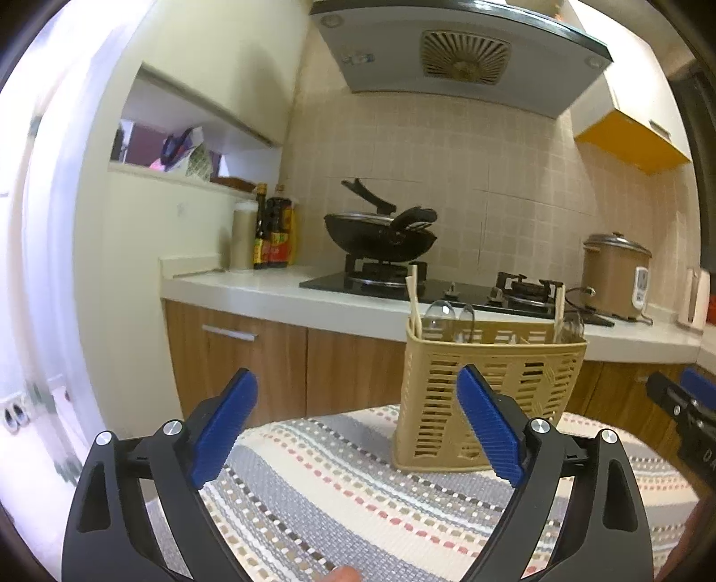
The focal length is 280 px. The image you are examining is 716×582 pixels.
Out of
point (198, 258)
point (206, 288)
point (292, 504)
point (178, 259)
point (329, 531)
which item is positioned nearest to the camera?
point (329, 531)

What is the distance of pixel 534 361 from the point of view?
7.84 inches

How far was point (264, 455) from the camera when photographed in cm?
23.9

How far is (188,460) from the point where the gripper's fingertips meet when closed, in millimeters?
89

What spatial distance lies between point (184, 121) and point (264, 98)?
1.032ft

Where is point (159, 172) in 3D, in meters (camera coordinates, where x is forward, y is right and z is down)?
(0.473, -0.463, -0.290)

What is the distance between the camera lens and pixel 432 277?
0.989 m

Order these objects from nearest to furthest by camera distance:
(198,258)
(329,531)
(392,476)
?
(329,531) → (392,476) → (198,258)

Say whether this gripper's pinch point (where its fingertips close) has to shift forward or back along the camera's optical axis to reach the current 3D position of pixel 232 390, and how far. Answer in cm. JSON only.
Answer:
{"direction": "back", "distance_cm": 4.2}

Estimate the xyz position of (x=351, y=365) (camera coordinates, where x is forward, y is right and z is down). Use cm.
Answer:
(48.0, -1.0, 12.4)

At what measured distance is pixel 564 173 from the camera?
2.616ft

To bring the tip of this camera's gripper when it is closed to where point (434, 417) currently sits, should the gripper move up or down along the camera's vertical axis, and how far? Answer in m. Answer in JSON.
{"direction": "down", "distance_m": 0.072}

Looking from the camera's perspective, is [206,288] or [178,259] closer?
[206,288]

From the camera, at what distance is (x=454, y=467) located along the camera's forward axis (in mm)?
229

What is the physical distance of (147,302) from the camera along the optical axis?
0.505 metres

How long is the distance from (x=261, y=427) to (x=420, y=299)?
35.8cm

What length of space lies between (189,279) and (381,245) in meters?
0.453

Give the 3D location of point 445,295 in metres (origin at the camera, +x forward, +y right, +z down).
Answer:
(0.540, 0.179, -0.002)

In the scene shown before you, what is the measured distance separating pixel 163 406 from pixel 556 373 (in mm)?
816

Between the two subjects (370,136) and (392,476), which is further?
(370,136)

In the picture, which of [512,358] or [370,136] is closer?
[512,358]

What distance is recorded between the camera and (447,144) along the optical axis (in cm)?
89.4

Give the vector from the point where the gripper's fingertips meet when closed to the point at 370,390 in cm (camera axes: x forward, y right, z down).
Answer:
(34.8, 2.4, 13.6)

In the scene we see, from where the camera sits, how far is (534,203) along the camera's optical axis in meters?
0.856

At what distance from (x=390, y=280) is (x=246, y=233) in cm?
41.0

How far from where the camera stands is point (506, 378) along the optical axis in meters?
0.204

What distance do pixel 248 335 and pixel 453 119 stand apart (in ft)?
3.377
